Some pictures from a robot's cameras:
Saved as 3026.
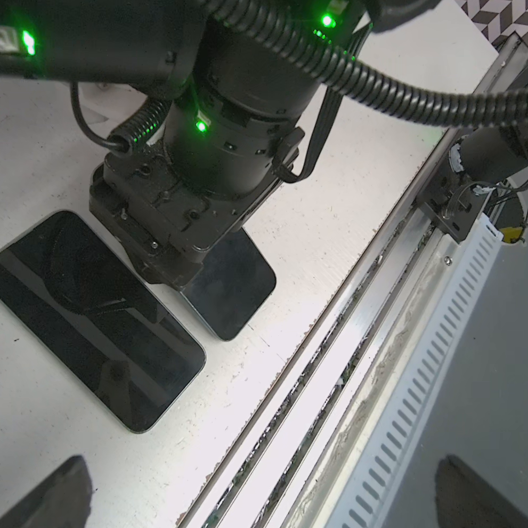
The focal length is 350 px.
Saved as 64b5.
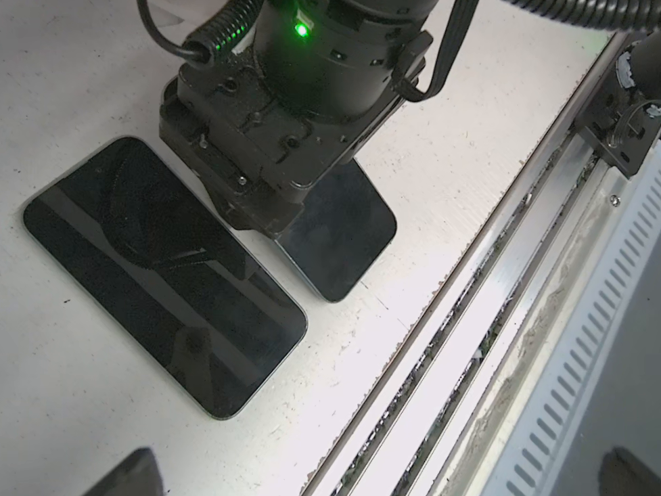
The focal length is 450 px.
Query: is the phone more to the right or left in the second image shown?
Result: Left.
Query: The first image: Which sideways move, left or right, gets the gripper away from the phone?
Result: Right.
